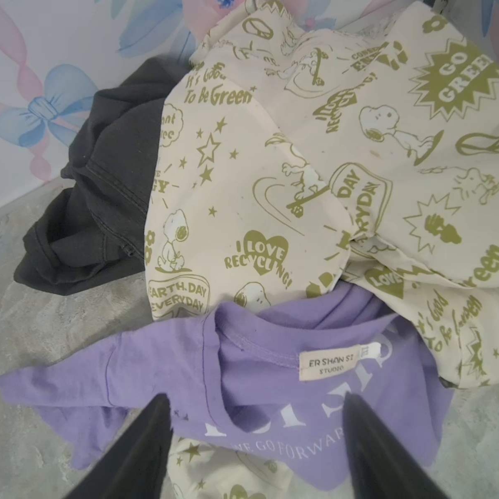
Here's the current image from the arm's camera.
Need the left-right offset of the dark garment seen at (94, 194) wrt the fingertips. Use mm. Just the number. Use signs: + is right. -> -155
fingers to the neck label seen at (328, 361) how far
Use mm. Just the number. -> 90
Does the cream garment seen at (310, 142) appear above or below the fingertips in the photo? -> above
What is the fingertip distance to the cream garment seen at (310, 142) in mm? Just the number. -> 158
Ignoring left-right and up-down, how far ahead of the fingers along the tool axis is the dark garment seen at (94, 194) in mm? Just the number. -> 208
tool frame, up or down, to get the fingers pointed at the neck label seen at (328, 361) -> down
